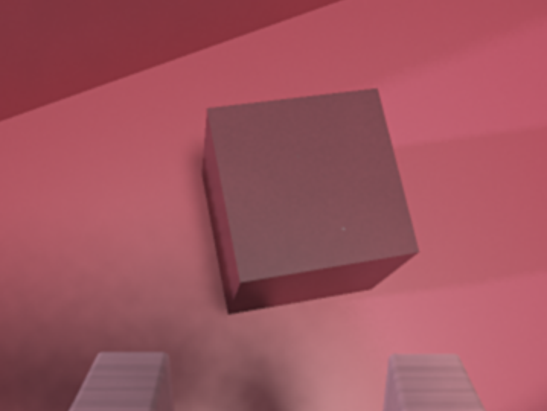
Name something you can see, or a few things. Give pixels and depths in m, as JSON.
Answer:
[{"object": "bin", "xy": [87, 226], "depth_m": 0.171}, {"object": "block", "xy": [303, 198], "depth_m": 0.140}]

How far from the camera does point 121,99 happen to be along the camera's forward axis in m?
0.183

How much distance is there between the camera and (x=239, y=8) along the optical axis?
0.593 feet

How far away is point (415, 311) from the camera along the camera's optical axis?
0.174m

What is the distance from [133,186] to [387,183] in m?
0.068

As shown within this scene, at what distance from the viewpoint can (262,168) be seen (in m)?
0.141

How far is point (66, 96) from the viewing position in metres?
0.181

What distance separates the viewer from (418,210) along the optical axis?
184 millimetres

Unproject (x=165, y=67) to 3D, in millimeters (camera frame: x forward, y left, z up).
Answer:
(188, 29, 37)

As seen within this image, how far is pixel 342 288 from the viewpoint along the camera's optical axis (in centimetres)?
16.3

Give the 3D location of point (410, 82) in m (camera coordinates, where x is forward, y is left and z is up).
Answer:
(0.196, -0.039, 0.035)

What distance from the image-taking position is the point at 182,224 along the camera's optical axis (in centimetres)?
17.4
